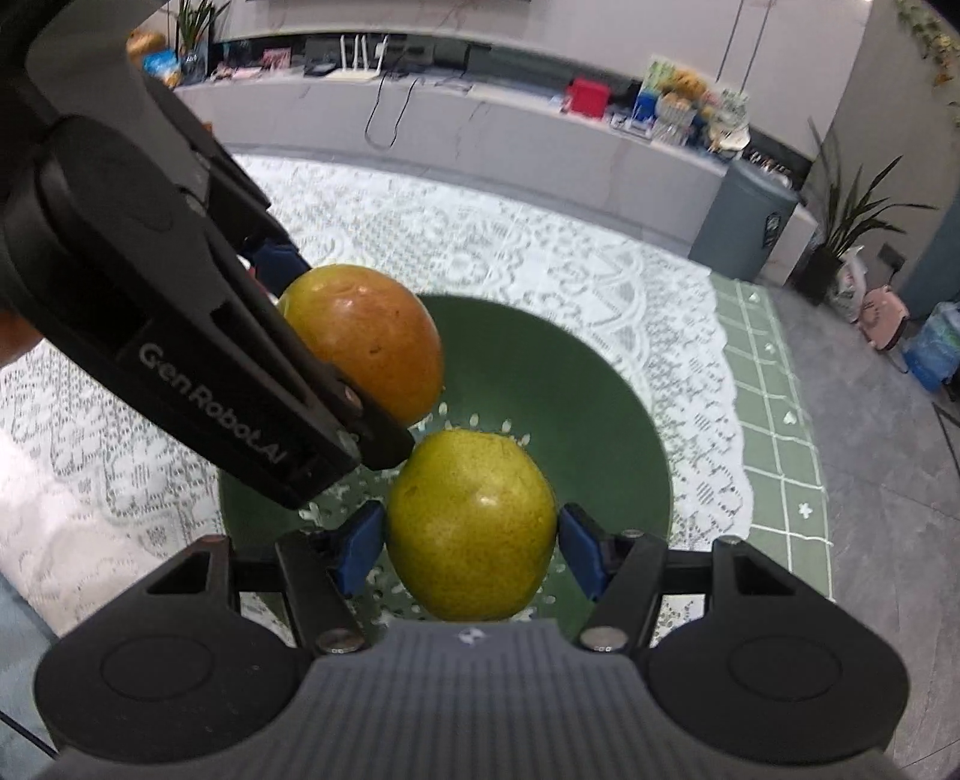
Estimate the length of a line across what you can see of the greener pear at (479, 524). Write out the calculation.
Real size ≈ 5.2 cm
Edges: (386, 524), (556, 524)
Apparent size = 556 − 386 = 170 px
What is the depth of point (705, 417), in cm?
33.3
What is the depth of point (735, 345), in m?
0.403
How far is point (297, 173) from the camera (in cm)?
50.9
